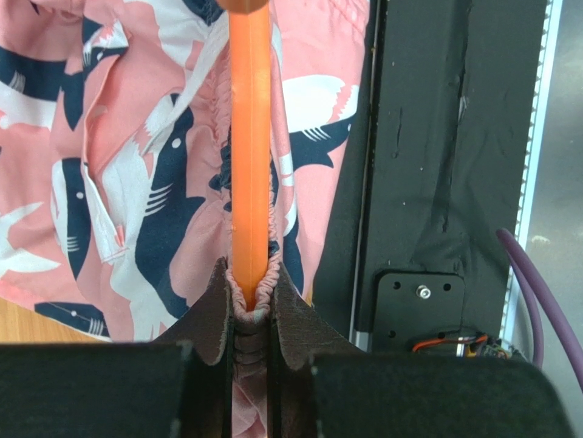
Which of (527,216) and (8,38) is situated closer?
(8,38)

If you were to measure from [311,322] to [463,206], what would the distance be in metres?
0.26

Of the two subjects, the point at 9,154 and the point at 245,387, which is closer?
the point at 245,387

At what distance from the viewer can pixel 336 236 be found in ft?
1.05

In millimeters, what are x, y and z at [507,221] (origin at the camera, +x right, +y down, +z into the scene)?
(168, 2, 321)

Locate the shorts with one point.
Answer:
(92, 183)

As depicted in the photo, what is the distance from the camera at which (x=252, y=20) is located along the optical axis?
103 mm

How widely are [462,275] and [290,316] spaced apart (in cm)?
26.6

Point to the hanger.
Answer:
(250,137)

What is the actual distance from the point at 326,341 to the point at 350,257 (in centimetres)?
24.6

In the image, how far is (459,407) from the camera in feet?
0.10

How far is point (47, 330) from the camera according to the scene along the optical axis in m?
0.30

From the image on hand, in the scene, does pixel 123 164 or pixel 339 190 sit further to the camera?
pixel 339 190

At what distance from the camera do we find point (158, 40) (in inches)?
8.29

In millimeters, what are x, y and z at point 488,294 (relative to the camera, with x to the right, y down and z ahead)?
(156, 60, 327)

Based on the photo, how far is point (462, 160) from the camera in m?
0.31

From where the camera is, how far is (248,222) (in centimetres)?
11.3

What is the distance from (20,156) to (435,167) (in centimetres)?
30.5

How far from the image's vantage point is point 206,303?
3.95 inches
